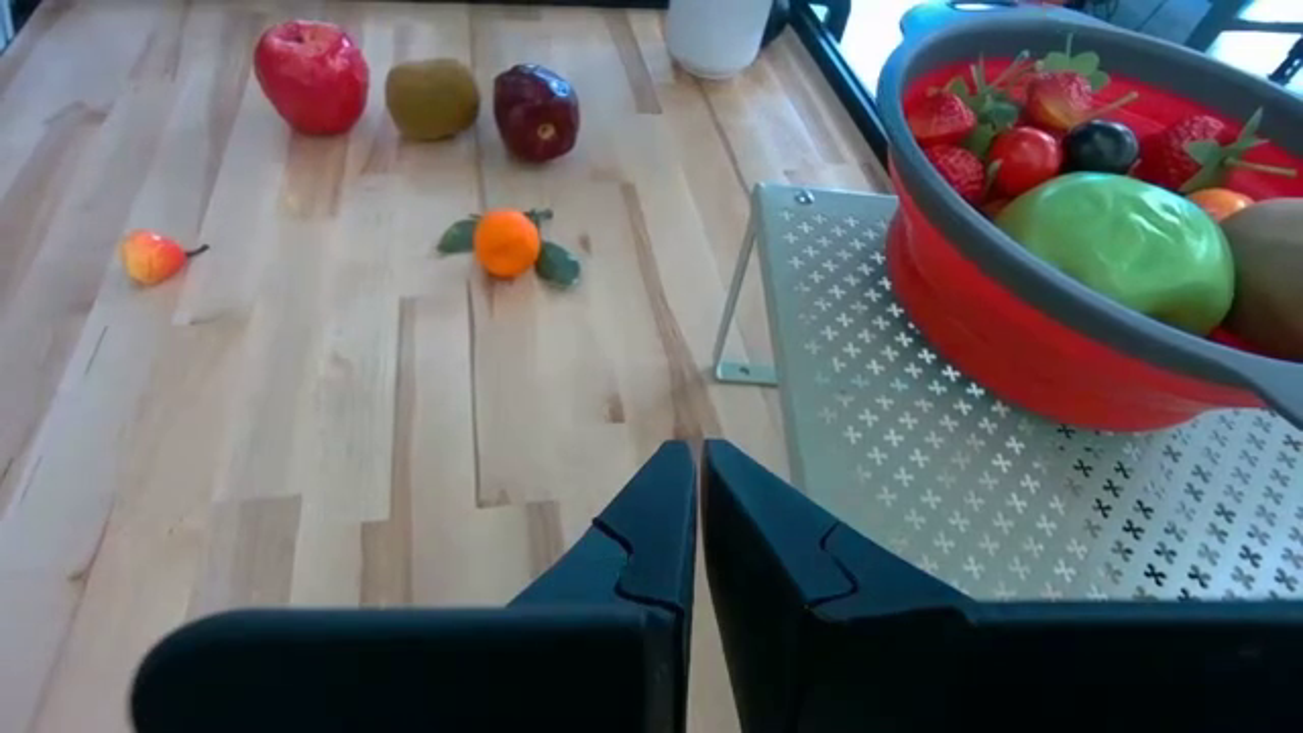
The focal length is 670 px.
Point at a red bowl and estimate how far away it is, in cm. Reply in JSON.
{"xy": [1065, 353], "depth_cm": 19.8}
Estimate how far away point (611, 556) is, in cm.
6.8
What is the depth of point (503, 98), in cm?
49.5
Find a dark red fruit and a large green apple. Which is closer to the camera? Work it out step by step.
Dark red fruit: pixel (536, 102), depth ≈ 48.5 cm
Large green apple: pixel (1106, 224), depth ≈ 21.0 cm
Depths: 21.0 < 48.5
Answer: large green apple
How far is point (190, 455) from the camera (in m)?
0.34
